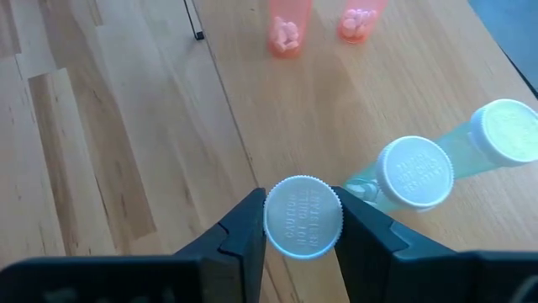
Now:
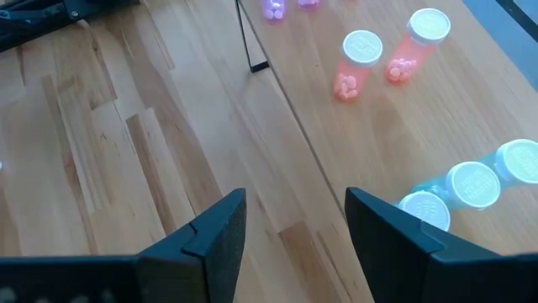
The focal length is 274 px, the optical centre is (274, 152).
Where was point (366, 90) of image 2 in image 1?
[312, 45]
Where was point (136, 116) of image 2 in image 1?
[43, 76]
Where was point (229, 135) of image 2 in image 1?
[158, 108]
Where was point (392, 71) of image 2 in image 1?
[347, 22]
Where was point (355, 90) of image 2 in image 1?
[296, 41]
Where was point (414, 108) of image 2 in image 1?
[370, 72]
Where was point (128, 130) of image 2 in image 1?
[29, 92]
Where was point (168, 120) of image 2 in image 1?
[85, 85]
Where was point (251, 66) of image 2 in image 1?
[195, 32]
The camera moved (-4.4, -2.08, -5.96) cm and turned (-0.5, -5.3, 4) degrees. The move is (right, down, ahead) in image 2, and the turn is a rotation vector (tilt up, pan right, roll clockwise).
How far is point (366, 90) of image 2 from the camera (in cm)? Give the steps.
In image 1: (312, 45)
Lens distortion: small
With the camera's turn undone = (312, 45) rotated by (0.5, 5.3, -4) degrees = (331, 37)
Shift in y = 37 − 90 = -53 px
Pixels from centre = 37 − 152 = -115 px
Depth = (focal length × move down − pixels from centre × move ahead) / shift = (274 × (-2.08) − (-115) × (-5.96)) / (-53) = (-569.92 − 685.4) / (-53) = -1255.32 / (-53) = 23.7 cm
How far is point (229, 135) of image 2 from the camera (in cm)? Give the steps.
In image 1: (158, 108)
Lens distortion: small
With the camera's turn undone = (158, 108) rotated by (0.5, 5.3, -4) degrees = (184, 114)
Shift in x = 184 − 229 = -45 px
Pixels from centre = 184 − 274 = -90 px
Depth = (focal length × move right − pixels from centre × move ahead) / shift = (274 × (-4.4) − (-90) × (-5.96)) / (-45) = (-1205.6 − 536.4) / (-45) = -1742 / (-45) = 38.7 cm
